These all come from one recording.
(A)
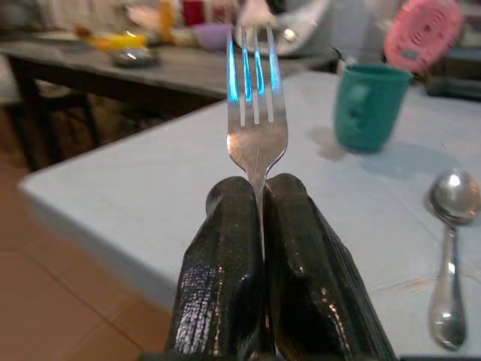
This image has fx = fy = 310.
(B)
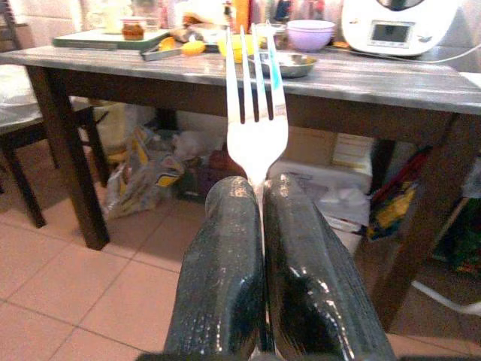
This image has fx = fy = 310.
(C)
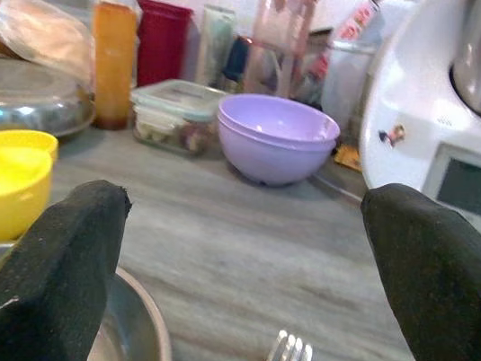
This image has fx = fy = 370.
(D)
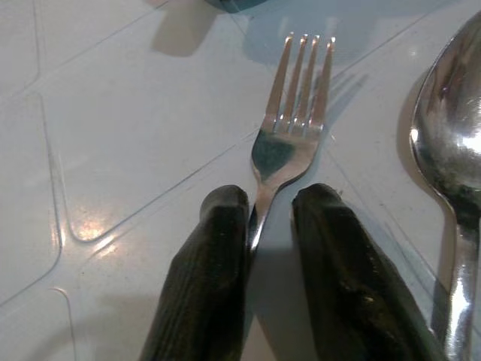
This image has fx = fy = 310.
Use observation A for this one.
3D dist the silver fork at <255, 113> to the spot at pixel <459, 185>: 24.6 centimeters
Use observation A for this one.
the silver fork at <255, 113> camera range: 12.2 centimeters
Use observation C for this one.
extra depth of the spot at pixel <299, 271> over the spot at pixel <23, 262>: 23.3 centimeters
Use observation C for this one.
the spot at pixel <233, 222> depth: 33.9 centimeters
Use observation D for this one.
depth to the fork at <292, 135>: 11.2 centimeters
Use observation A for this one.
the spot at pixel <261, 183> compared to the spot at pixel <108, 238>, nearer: the spot at pixel <261, 183>
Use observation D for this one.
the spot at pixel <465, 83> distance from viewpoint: 9.8 centimeters
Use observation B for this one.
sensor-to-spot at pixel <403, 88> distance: 60.2 centimeters
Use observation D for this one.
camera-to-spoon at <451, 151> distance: 9.4 centimeters
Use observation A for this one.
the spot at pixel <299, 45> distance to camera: 89.6 centimeters
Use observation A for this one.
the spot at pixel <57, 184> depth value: 29.7 centimeters
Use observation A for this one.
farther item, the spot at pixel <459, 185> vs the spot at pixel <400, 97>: the spot at pixel <400, 97>
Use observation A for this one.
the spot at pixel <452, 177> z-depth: 28.5 centimeters
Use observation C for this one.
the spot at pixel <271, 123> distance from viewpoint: 46.5 centimeters
